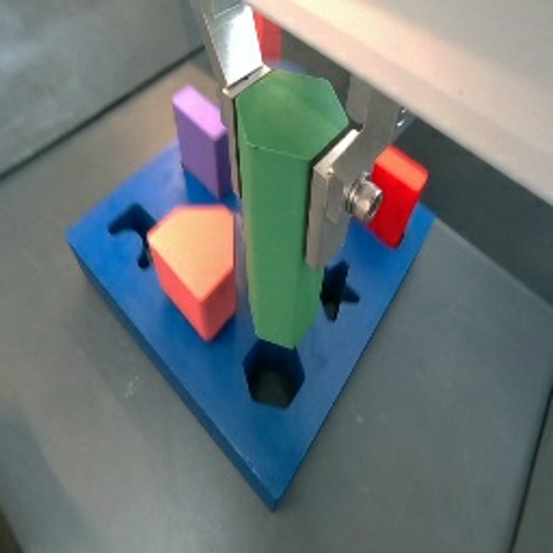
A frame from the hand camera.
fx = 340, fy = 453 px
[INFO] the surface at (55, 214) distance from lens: 13.6in
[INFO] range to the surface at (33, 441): 9.9in
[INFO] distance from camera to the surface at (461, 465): 10.3in
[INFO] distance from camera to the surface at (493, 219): 13.2in
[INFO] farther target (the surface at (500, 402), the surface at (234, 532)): The surface at (500, 402)
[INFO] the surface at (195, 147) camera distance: 11.1in
